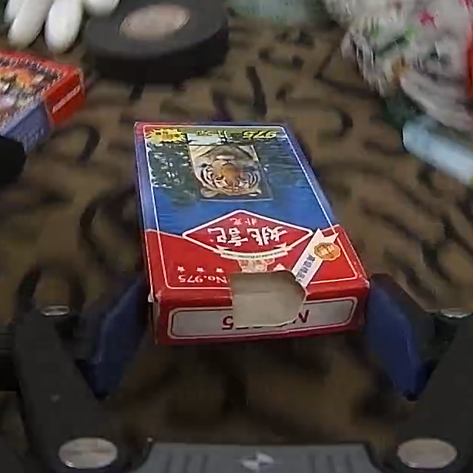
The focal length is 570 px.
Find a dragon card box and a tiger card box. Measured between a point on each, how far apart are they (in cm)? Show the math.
Dragon card box: at (12, 95), depth ~ 23.3 cm
Tiger card box: at (247, 226), depth ~ 14.1 cm
Gap in the image plane ~ 11.7 cm
Depth gap = 23.3 - 14.1 = 9.2 cm
Straight-line distance = sqrt(gap in the image plane**2 + depth gap**2) = sqrt(11.7**2 + 9.2**2) = 14.9 cm
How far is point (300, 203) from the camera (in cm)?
15.0
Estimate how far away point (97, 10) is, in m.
0.294
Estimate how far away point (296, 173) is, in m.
0.161
